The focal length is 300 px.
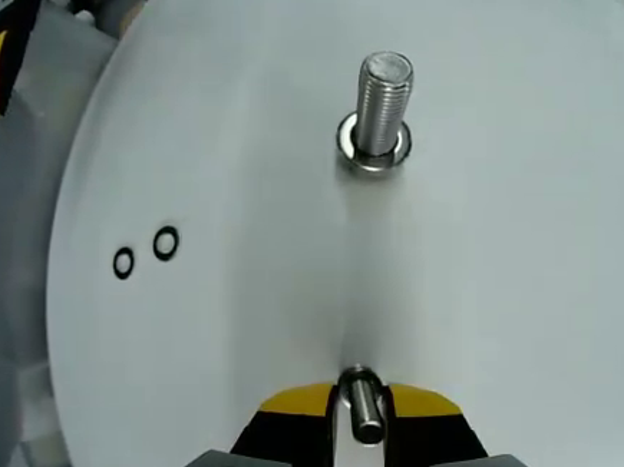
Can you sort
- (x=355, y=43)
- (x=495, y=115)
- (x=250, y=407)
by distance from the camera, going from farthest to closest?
(x=355, y=43) > (x=495, y=115) > (x=250, y=407)

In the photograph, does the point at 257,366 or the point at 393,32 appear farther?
the point at 393,32

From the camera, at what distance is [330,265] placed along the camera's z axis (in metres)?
0.141

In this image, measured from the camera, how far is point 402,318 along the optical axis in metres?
0.132

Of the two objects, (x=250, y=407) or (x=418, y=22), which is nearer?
(x=250, y=407)

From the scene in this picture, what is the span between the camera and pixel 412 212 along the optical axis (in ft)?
0.471

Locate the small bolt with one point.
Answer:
[366,407]

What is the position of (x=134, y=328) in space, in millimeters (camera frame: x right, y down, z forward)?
(-102, 51, 145)

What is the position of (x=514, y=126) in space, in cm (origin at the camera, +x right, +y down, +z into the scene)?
(12.3, -6.9, 15.0)

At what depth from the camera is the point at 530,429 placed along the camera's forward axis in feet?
0.355

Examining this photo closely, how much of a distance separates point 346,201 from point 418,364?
8.6cm

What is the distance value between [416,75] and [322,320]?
6.07 inches

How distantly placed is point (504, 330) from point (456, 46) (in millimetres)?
190

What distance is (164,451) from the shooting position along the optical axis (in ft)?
0.415

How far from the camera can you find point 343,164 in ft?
0.502

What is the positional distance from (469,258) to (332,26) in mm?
180

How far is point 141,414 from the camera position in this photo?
133mm

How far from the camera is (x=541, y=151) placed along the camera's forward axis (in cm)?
14.5
